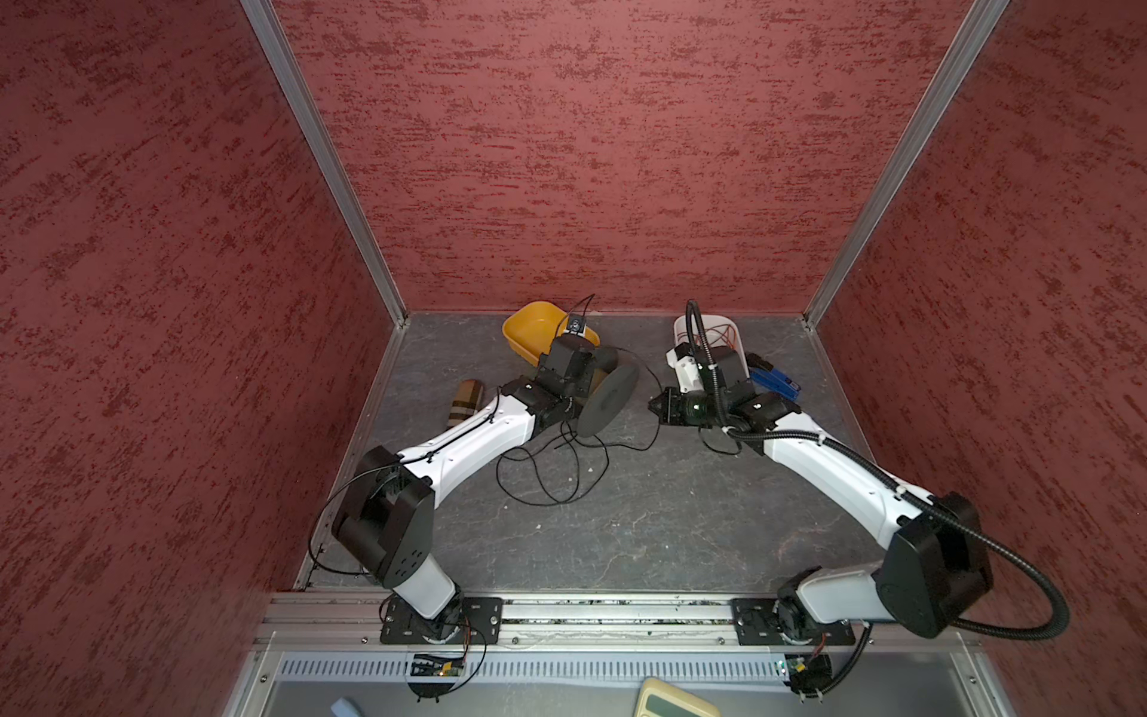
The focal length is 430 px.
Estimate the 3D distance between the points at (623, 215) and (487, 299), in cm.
46.8
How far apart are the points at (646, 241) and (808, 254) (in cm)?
42.4
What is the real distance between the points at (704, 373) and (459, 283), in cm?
78.8
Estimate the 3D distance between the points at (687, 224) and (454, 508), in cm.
82.5
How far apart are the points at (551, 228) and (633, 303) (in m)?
0.34
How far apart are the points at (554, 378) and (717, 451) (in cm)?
30.1
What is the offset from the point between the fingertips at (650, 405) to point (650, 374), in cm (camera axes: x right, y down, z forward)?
0.1, -5.9, -0.3
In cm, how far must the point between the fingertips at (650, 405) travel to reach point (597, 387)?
10.8
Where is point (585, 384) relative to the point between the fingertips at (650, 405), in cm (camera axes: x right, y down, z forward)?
-12.6, -4.4, -4.6
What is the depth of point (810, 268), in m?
1.15
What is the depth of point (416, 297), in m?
1.23
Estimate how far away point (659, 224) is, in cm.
103.8
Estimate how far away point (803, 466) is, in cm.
53.7
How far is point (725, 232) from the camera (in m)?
1.05
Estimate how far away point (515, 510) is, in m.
0.89
